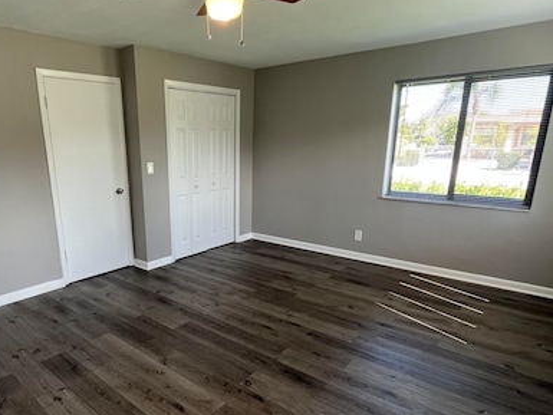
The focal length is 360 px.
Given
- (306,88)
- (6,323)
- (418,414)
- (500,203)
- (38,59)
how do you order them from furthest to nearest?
(306,88) > (500,203) > (38,59) > (6,323) > (418,414)

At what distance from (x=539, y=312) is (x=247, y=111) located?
157 inches

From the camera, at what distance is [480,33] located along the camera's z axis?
3960mm

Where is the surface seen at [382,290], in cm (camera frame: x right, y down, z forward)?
(101, 87, 384)

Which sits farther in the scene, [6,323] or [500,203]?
[500,203]

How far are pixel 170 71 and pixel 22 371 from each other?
3.36 metres

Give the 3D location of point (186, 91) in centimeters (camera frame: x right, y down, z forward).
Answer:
(-114, -137, 440)

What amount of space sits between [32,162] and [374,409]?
3435 millimetres

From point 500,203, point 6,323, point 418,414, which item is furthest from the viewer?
point 500,203

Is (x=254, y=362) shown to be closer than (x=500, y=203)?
Yes

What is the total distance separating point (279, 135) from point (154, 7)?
2725mm

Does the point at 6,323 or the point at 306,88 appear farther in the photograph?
the point at 306,88

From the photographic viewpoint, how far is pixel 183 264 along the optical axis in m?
4.35

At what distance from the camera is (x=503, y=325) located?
324cm

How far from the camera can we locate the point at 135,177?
13.1ft

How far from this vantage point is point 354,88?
464cm

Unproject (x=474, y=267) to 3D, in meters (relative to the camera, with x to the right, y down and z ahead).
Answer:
(1.97, 0.66, 4.15)

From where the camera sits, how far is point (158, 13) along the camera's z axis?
9.40 feet

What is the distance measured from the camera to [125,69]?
383cm

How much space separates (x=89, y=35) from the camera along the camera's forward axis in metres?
3.28

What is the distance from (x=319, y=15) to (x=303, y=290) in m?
2.43

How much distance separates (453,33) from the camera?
3983 mm

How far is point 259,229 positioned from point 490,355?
348cm
